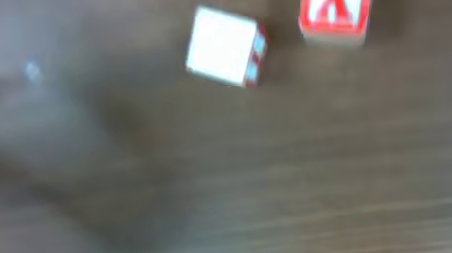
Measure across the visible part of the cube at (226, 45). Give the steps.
Physical size: about 3.2 cm
Opposite edges: (218, 80), (235, 14)
Size in the image = sqrt((235 - 218)^2 + (80 - 14)^2) = 68 px
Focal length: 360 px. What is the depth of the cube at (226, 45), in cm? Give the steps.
Distance from the camera = focal length * physical size / size in the image = 360 * 3.2 / 68 = 16.9 cm
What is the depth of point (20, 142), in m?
0.25
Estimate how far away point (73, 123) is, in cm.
23.6
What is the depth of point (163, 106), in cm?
22.1
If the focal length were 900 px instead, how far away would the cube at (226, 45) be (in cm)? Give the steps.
Distance from the camera = focal length * physical size / size in the image = 900 * 3.2 / 68 = 42.4 cm
